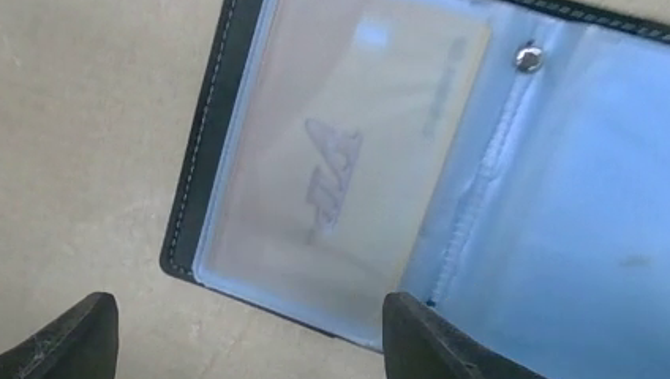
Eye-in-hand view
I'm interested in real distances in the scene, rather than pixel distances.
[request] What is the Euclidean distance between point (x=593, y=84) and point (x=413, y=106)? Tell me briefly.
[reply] About 42 mm apart.
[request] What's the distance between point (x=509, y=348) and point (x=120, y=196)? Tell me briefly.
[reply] Around 121 mm.
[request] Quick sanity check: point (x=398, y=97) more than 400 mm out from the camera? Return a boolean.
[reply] false
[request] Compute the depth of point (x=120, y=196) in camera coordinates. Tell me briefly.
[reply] About 207 mm from the camera.
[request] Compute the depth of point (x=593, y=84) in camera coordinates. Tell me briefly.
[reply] That's 171 mm.
